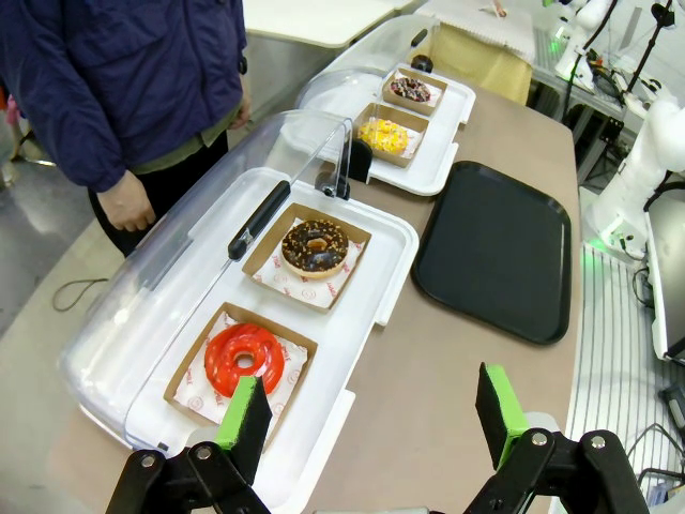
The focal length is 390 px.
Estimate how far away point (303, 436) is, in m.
0.408
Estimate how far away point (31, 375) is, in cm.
118.7
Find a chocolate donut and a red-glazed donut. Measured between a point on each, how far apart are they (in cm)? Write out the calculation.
Chocolate donut: pixel (315, 245), depth ≈ 53.6 cm
Red-glazed donut: pixel (241, 339), depth ≈ 43.1 cm
Difference in the image plane ≈ 14.0 cm
Depth difference = 53.6 - 43.1 = 10.5 cm
Distance = √(difference in the image plane² + depth difference²) = √(14.0² + 10.5²) = 17.5 cm
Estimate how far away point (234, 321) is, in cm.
46.6
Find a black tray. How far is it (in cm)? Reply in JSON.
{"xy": [493, 261], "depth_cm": 59.2}
